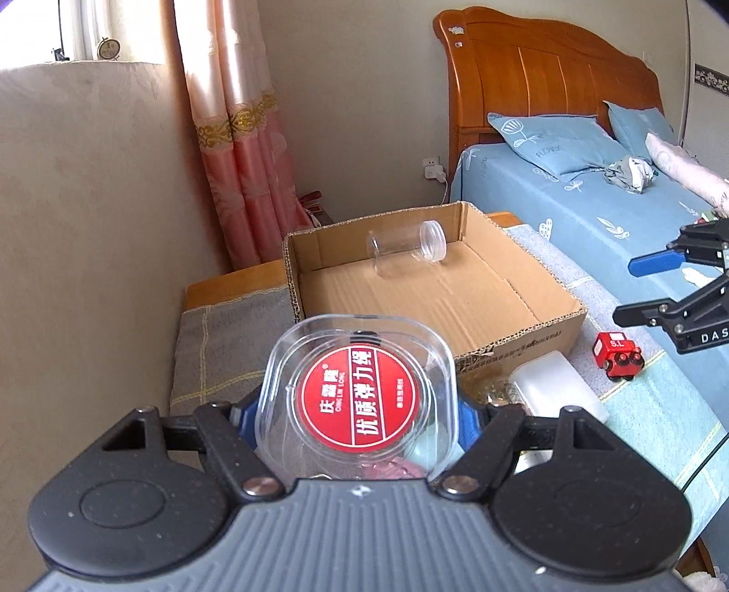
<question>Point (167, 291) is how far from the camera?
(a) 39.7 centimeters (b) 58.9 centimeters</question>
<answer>a</answer>
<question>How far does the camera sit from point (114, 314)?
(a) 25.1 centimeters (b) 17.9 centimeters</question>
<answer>a</answer>
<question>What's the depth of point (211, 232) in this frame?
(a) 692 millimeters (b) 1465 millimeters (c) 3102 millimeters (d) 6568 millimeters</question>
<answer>a</answer>
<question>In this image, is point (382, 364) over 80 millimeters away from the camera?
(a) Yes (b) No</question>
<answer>a</answer>
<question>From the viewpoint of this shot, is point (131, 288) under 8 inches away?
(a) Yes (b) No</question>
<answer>b</answer>
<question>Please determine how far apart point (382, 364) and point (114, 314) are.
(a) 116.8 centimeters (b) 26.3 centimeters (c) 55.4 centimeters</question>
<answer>b</answer>
